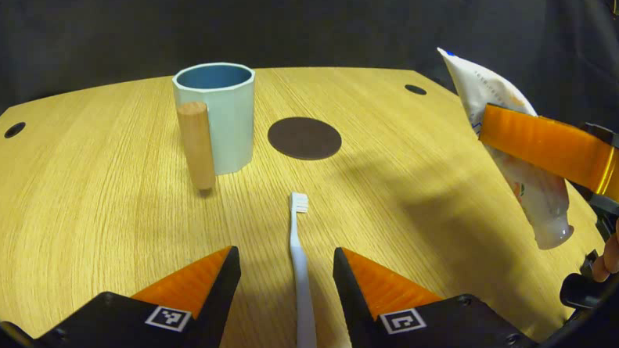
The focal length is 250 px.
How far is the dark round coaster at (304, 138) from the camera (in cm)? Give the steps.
Actual size ≈ 7.5 cm
Edges: (268, 138), (341, 138)
Size in pixels = 341 − 268 = 73 px
Distance = focal length × actual size ÷ size in pixels = 250 × 7.5 ÷ 73 = 25.7 cm
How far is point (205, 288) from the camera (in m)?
0.09
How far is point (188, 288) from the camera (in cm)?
8.5
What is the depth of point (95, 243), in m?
0.13
